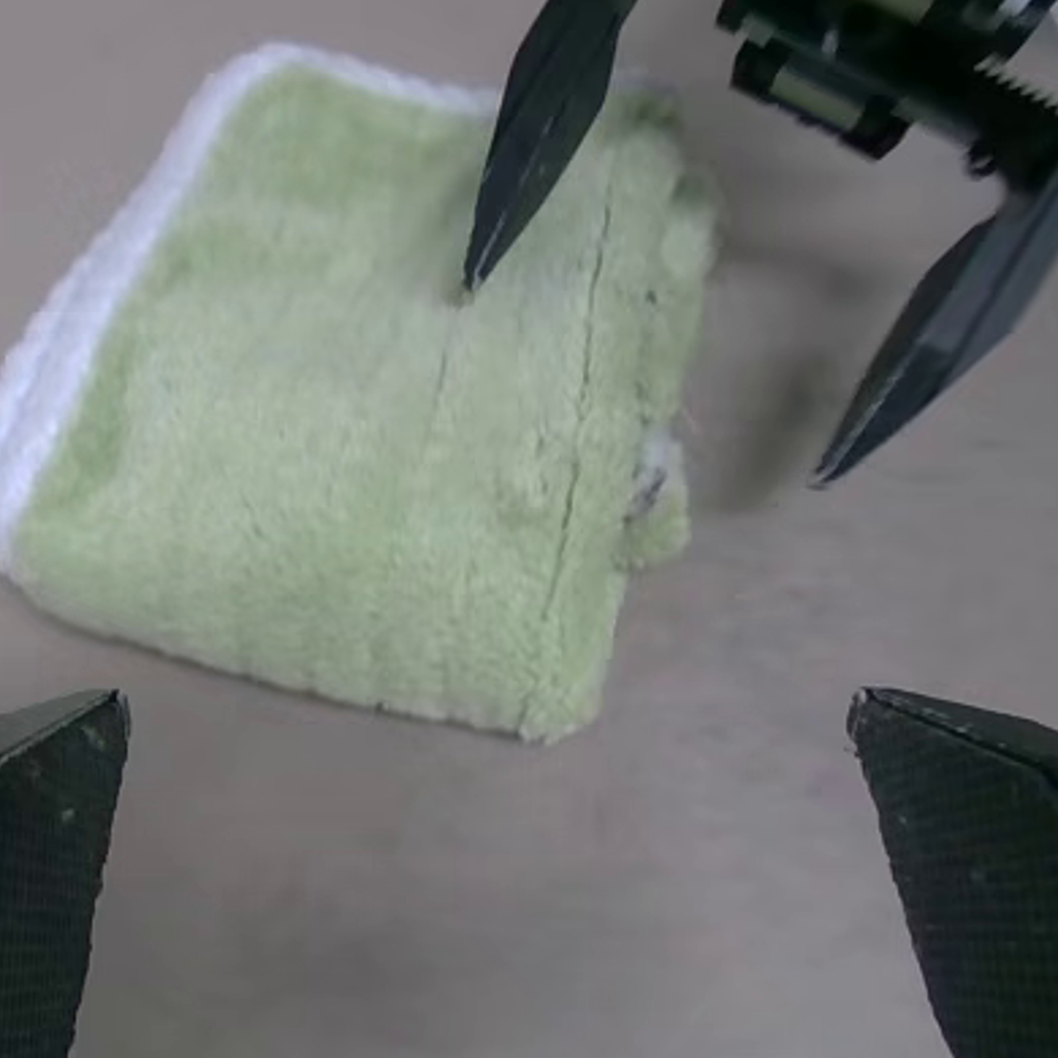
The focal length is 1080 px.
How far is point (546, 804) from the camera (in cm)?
17.1
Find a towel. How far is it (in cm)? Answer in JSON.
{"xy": [264, 459], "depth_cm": 18.4}
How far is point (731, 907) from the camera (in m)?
0.16
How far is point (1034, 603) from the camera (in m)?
0.19
